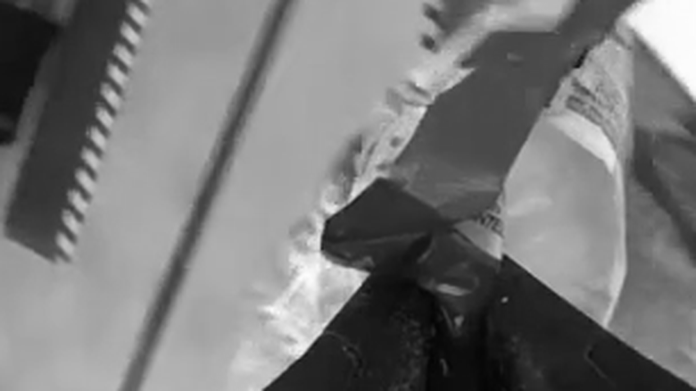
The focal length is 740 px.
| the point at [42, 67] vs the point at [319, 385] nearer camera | the point at [319, 385] |
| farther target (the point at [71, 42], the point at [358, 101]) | the point at [71, 42] |
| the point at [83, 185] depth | 2.20 m |
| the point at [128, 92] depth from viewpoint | 2.13 m |
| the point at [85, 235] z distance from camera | 2.13 m |
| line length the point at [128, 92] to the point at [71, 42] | 0.47 m |
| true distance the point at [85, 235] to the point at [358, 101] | 1.04 m |
